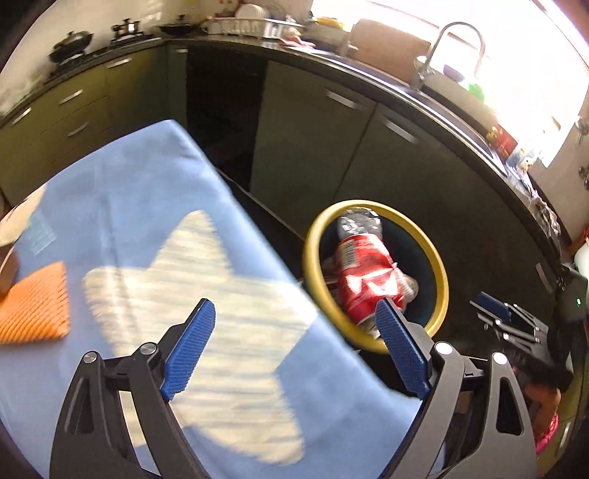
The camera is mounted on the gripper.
> Tell me: the spot at (159,362) or the spot at (459,114), which is nearer the camera? Use a full sentence.
From the camera's viewpoint, the closer of the spot at (159,362) and the spot at (459,114) is the spot at (159,362).
> How distant is the spot at (304,174) from the spot at (459,114)? Use a full sentence.
In the real scene, the spot at (459,114) and the spot at (304,174) are separated by 29in, point to point.
> Estimate depth: the spot at (450,165). Use a full sentence.
From the viewpoint of this photo, the spot at (450,165) is 17in away.
> How far away from the viewer does the spot at (312,185) sit? Tell me briefly.
The spot at (312,185) appears at a camera distance of 31in.
> Figure out whether the spot at (304,174) or the spot at (209,400) is nearer the camera. Use a full sentence.
Measured from the camera, the closer of the spot at (209,400) and the spot at (304,174) is the spot at (209,400).
> Taking depth into account, what's the distance between the spot at (450,165) and the spot at (159,362)? Use a full sentence.
distance from the spot at (450,165) to the spot at (159,362) is roughly 24in
